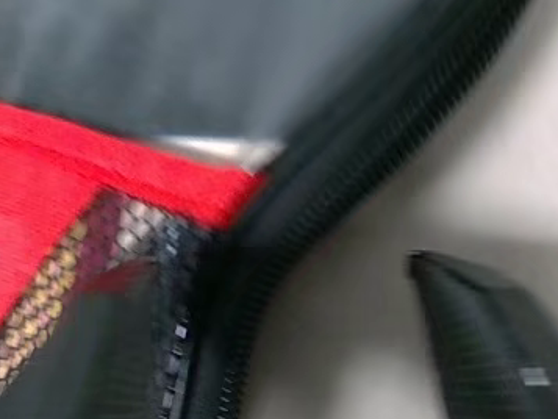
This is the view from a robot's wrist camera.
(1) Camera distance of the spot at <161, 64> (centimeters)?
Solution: It's about 13.7 centimeters away.
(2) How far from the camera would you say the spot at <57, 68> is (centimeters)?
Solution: Close to 15.6 centimeters.
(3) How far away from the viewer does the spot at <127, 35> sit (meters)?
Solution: Its depth is about 0.145 meters.
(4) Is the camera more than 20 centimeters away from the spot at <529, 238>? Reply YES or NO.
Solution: NO
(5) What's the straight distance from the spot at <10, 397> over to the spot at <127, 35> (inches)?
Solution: 4.0 inches or so.
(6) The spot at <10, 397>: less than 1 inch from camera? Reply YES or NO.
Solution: NO
